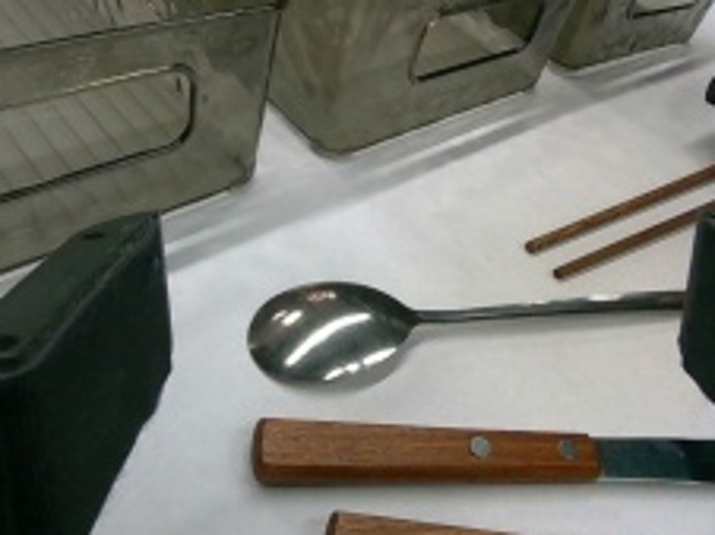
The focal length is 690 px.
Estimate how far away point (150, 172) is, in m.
0.222
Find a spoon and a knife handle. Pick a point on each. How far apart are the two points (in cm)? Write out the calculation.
Spoon: pixel (330, 330), depth ≈ 21.9 cm
Knife handle: pixel (305, 451), depth ≈ 17.8 cm
Gap in the image plane ≈ 2.4 cm
Depth gap = 21.9 − 17.8 = 4.1 cm
Distance = √(gap in the image plane² + depth gap²) = √(2.4² + 4.1²) = 4.8 cm
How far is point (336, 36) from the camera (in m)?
0.252
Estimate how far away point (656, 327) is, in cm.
25.5
